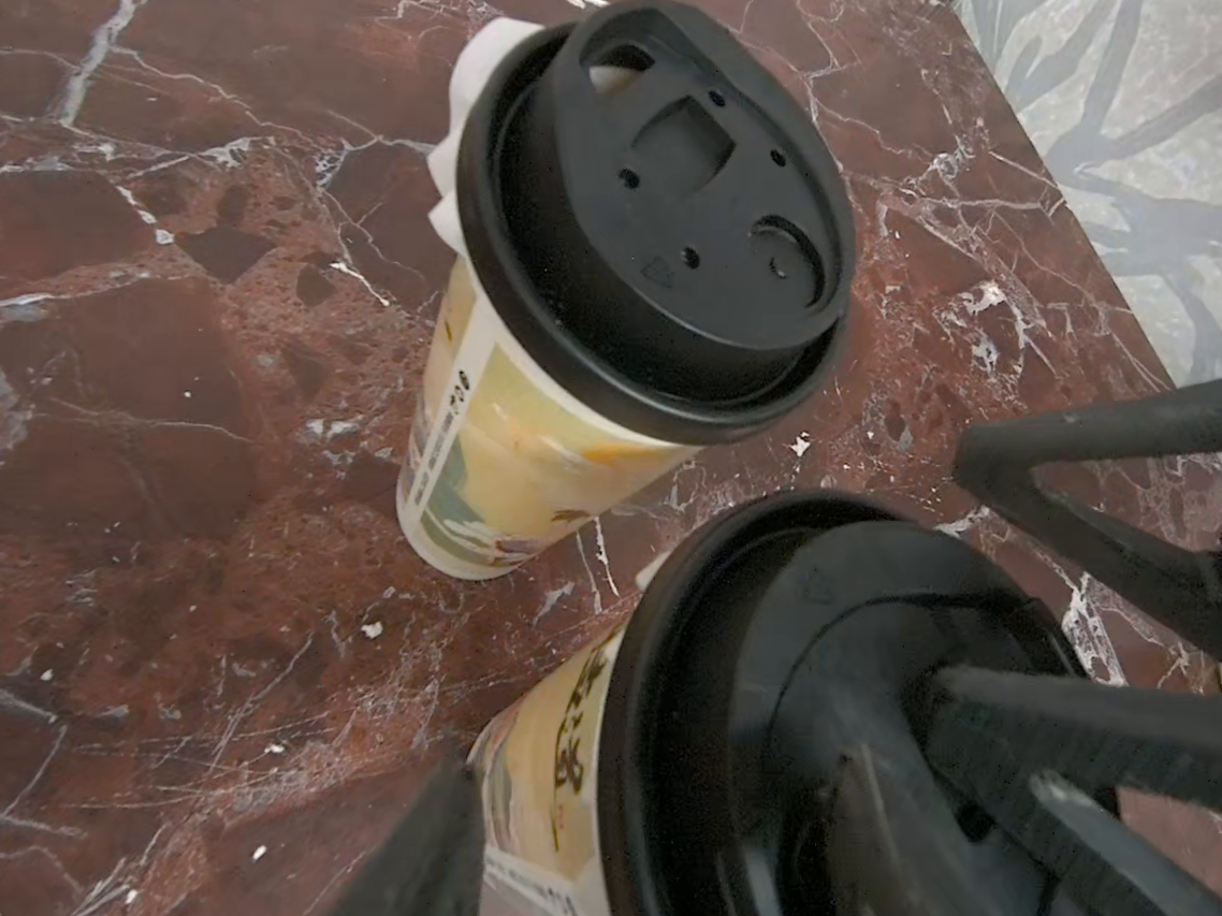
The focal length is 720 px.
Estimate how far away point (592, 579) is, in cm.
29.4
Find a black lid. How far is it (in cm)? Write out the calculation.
Pixel: (654, 211)
Endpoints: (528, 38), (789, 409)
Span in the image = √((789 − 528)² + (409 − 38)²) = 454 px
True span ≈ 8.6 cm
Distance from the camera = focal length × true span / span in the image = 720 × 8.6 / 454 = 13.6 cm
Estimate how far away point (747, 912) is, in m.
0.09
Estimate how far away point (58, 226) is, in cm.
25.8
